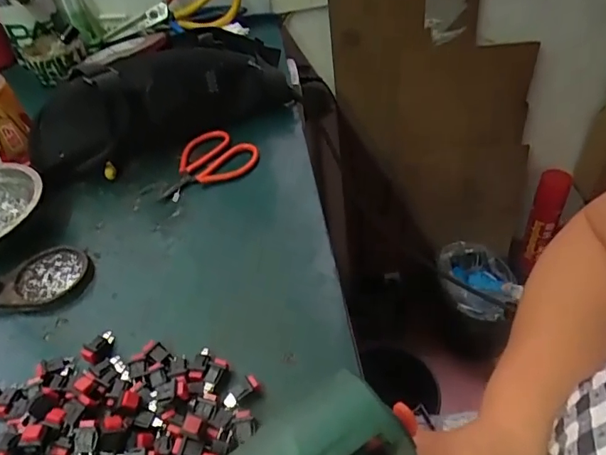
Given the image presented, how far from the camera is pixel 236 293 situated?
1.326ft

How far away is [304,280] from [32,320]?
0.227 m

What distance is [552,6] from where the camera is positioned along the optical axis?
2.093 ft

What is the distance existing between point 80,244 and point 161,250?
8.1cm

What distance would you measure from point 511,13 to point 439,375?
2.245 feet

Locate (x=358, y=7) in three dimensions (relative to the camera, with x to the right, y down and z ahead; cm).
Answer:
(7.1, -28.2, 63.1)

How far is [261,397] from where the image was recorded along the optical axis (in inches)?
13.38

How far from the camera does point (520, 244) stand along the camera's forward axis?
1057 millimetres

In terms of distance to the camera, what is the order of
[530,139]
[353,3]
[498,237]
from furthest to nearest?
1. [498,237]
2. [530,139]
3. [353,3]

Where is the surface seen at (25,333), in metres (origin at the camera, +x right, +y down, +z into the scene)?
(-0.224, 0.086, 0.396)

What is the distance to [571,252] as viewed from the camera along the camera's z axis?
31.3 centimetres

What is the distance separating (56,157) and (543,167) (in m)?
0.819

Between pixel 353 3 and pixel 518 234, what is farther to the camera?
pixel 518 234

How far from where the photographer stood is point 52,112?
499 mm

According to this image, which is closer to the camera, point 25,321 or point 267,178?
point 25,321

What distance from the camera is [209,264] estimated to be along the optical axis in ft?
1.406

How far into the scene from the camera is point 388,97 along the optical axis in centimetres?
102.7

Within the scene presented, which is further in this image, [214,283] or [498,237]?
[498,237]

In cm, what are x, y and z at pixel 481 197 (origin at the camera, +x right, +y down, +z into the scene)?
(34.9, -5.8, 96.0)

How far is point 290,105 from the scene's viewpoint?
56.7cm

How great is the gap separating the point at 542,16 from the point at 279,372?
1.935 feet

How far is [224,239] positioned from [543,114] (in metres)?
0.638

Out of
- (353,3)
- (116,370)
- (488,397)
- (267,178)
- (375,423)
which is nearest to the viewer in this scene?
(375,423)
